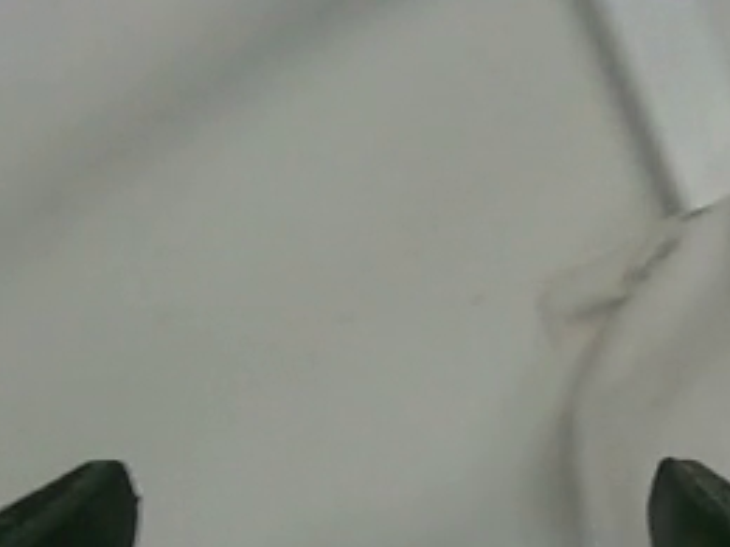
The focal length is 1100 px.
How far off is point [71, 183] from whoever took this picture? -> 44.3 cm
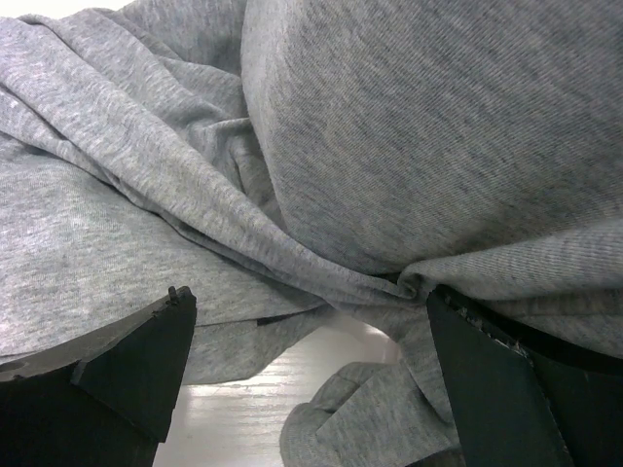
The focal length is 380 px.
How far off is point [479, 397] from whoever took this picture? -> 10.3 cm
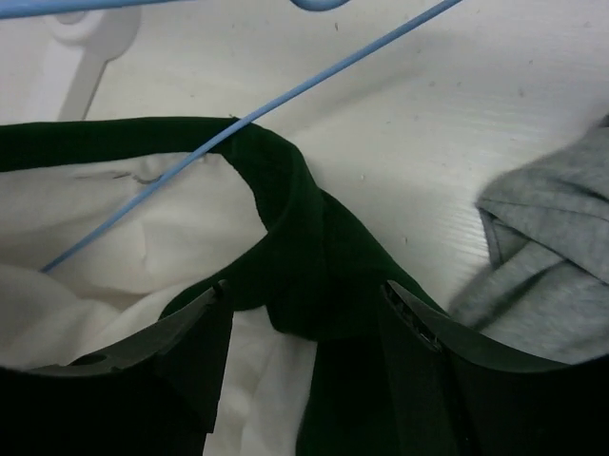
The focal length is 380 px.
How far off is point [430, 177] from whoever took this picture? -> 19.7 cm
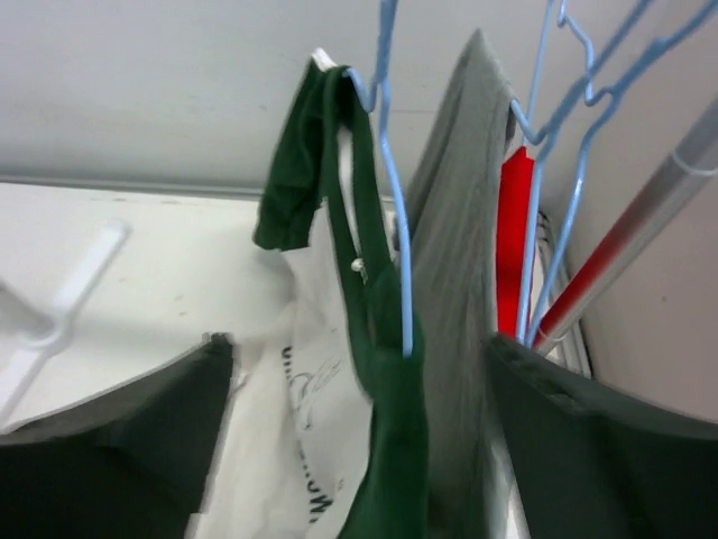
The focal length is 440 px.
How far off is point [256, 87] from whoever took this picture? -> 59.9 cm
